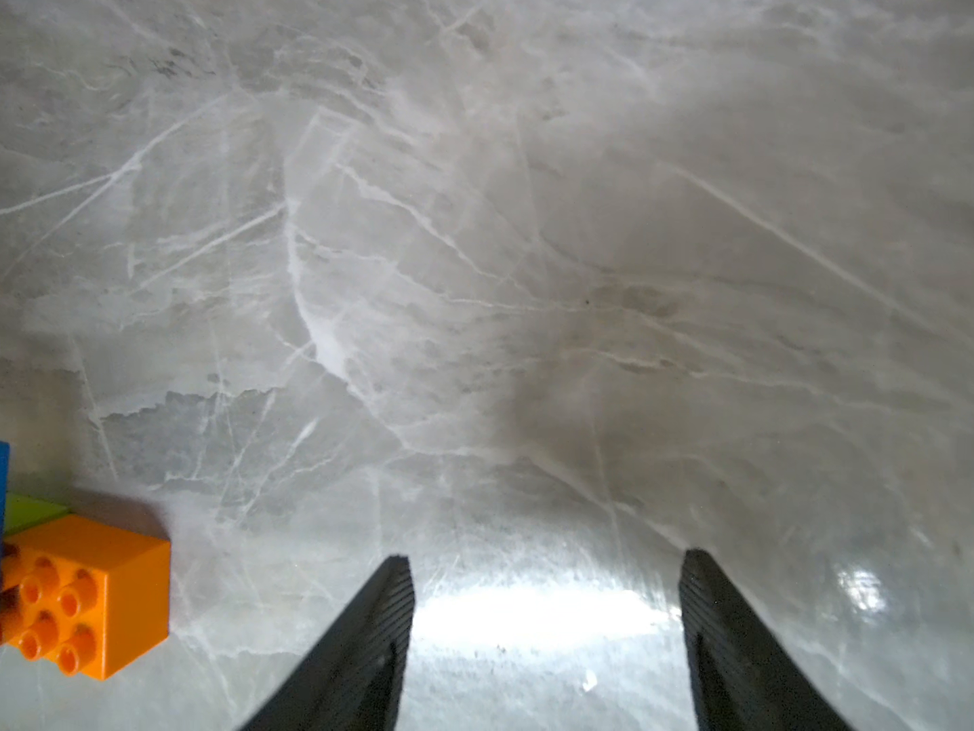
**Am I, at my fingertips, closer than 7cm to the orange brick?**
nope

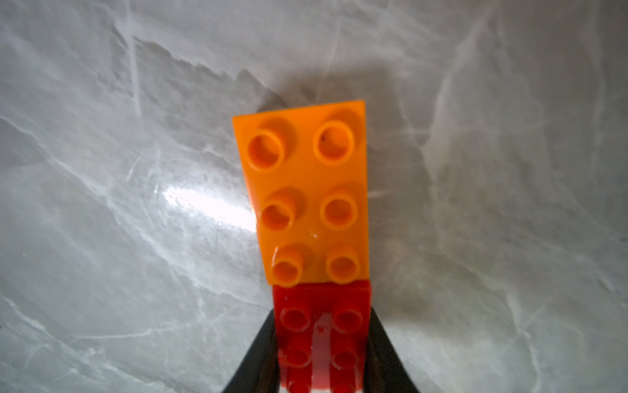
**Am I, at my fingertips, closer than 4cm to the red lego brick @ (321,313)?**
yep

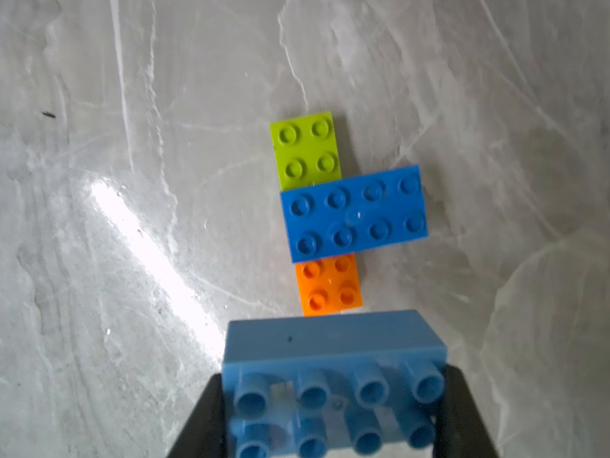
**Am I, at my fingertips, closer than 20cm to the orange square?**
yep

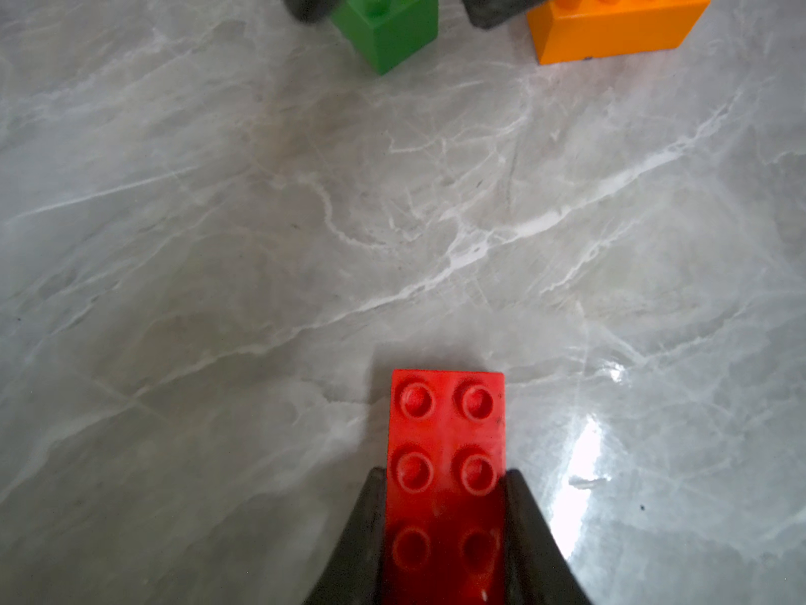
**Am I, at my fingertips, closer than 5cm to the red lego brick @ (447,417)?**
yep

